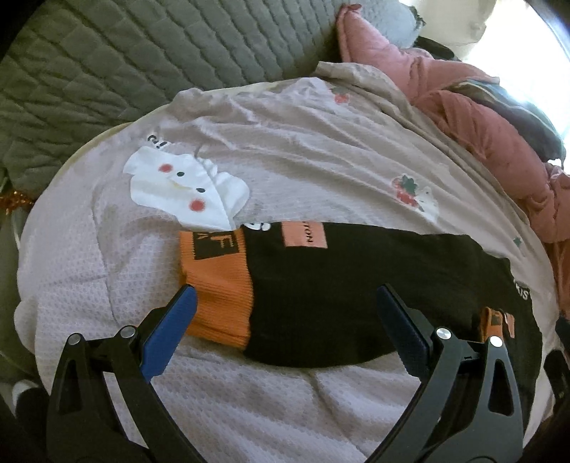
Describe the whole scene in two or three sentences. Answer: A black and orange piece of fabric lies on a light, wrinkled, patterned cloth, with another dark piece with orange patches at the right. Black gripper parts reach in from the bottom edge. A grey quilted surface and some pinkish fabric are visible towards the top.
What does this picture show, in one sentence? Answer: It shows black gripper fingers over a rumpled light cloth with black and orange fabric lying on it.
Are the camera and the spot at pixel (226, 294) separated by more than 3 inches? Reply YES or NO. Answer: YES
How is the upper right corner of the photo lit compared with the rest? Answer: It is very bright, almost washed out.
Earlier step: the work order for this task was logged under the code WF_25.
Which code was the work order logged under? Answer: WF_25
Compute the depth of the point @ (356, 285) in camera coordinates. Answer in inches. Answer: About 7 inches
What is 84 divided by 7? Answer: 84 divided by 7 is 12.
